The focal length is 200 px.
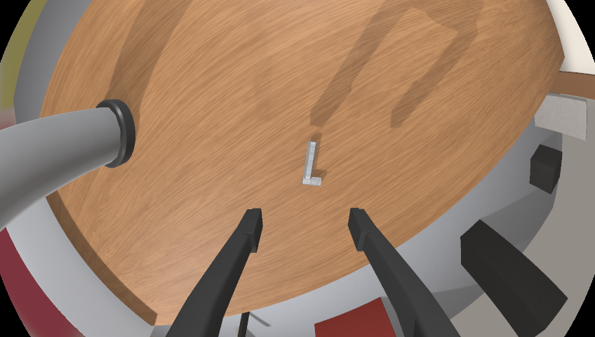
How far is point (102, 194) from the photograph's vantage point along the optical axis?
20.6cm

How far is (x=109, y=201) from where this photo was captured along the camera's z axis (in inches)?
8.28

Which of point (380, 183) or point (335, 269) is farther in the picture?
point (335, 269)

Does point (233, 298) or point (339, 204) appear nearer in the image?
point (339, 204)

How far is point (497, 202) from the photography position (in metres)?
1.352

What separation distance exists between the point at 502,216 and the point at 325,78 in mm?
2912

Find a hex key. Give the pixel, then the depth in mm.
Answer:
(310, 166), 193 mm

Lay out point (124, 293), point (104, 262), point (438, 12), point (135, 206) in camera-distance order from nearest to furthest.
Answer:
point (438, 12), point (135, 206), point (104, 262), point (124, 293)

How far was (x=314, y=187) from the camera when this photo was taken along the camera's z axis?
20.8 cm

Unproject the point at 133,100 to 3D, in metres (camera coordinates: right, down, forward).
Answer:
(-0.199, -0.082, 0.170)

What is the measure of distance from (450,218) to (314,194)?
1.826 meters

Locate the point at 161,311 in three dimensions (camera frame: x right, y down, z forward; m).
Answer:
(-0.327, 0.342, 0.300)

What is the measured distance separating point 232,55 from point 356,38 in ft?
0.413

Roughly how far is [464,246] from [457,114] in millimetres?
2107

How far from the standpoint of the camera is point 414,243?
140.2 centimetres

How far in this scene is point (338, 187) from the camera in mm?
209

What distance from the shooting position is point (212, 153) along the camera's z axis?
0.194m

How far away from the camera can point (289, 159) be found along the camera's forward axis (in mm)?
198
